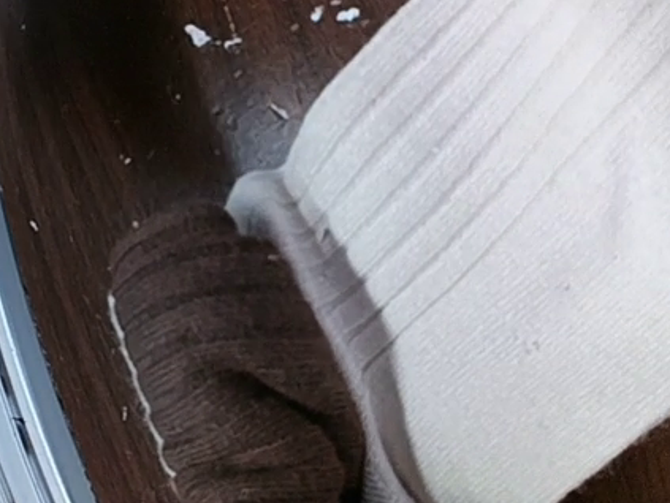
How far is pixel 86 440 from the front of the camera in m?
0.137

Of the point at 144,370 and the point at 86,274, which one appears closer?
the point at 144,370

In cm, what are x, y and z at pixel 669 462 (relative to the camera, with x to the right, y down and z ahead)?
(5.9, 3.6, 7.7)

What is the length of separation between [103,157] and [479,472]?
11.3 centimetres

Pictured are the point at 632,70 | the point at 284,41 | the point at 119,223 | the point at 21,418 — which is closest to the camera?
the point at 632,70

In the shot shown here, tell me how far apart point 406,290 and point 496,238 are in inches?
0.66

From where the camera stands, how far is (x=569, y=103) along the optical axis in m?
0.077

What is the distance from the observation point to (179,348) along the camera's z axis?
0.258 ft

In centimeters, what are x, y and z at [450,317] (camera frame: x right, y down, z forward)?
(1.8, 1.0, 8.4)

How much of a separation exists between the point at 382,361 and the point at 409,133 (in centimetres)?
3.8

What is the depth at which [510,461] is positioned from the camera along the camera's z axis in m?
0.080

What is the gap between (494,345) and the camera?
3.21 inches

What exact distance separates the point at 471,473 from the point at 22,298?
14.4 cm

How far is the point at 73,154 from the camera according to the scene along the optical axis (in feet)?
0.438

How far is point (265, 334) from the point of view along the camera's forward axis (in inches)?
3.16

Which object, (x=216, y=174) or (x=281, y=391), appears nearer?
(x=281, y=391)

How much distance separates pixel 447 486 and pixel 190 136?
0.089 meters

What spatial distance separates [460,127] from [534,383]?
42 mm

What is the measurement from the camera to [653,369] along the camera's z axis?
0.235 ft

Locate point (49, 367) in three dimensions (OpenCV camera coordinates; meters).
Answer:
(-0.084, 0.036, 0.143)

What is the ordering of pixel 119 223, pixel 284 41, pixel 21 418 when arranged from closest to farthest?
pixel 284 41 < pixel 119 223 < pixel 21 418

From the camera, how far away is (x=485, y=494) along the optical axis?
81mm

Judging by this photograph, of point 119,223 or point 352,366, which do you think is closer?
point 352,366
